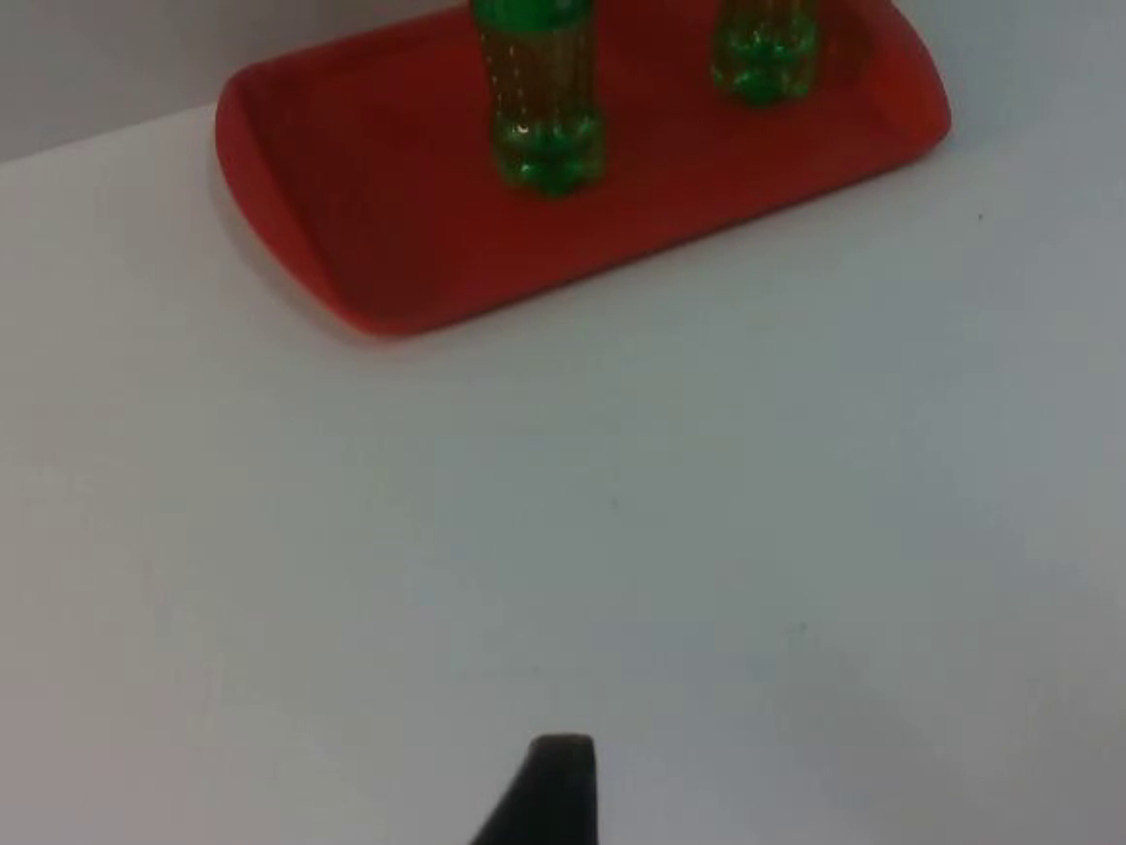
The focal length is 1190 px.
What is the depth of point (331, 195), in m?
0.640
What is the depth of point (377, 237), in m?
0.617
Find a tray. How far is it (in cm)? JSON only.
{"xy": [360, 173], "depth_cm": 65.1}
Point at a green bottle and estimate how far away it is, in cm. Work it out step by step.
Location: (536, 39)
Edges: (492, 100), (592, 91)
Apparent size = √((592 - 492)² + (100 - 91)²) = 100 px
Actual size ≈ 5.1 cm
Depth = focal length · actual size / apparent size = 1190 · 5.1 / 100 = 60.7 cm
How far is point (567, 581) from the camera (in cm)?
48.0
